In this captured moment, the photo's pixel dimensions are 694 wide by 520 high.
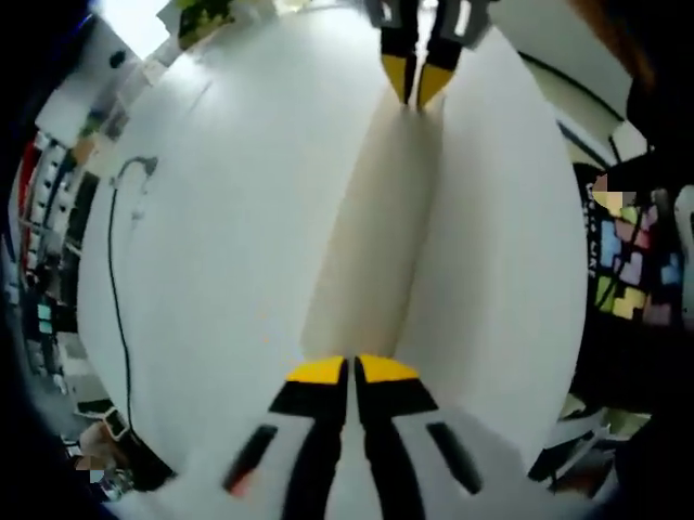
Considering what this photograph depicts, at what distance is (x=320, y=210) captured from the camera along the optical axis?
17.7 centimetres

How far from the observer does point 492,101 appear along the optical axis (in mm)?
173

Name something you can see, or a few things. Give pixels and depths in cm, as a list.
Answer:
- white desk [228,218]: 19.3 cm

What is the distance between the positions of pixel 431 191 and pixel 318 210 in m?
0.089

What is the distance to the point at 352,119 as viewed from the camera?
0.630 feet

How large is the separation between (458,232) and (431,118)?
0.332ft

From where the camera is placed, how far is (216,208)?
199 millimetres

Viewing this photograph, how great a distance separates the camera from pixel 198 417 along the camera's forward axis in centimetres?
15.9

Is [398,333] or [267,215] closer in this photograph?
[398,333]

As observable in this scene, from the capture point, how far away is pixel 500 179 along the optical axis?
157 mm

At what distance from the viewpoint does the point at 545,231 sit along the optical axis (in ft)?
0.465

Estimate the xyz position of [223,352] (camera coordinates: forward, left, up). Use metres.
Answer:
(0.168, 0.118, -0.089)

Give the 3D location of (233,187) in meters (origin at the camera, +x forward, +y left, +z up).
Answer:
(0.200, 0.121, 0.068)

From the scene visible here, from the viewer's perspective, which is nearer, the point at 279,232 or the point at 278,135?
the point at 279,232

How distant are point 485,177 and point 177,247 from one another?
320mm

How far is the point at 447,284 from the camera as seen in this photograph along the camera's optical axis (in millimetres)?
150

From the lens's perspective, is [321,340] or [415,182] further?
[415,182]

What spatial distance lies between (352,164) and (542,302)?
198 millimetres
